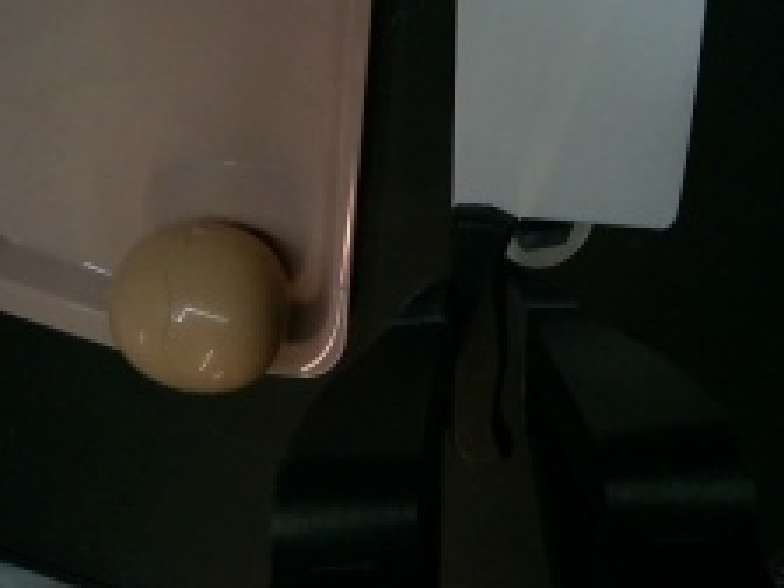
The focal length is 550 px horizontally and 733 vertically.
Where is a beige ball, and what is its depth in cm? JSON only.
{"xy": [201, 306], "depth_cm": 16.2}
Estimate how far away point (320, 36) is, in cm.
15.9
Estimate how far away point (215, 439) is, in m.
0.219
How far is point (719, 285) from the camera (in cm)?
18.9
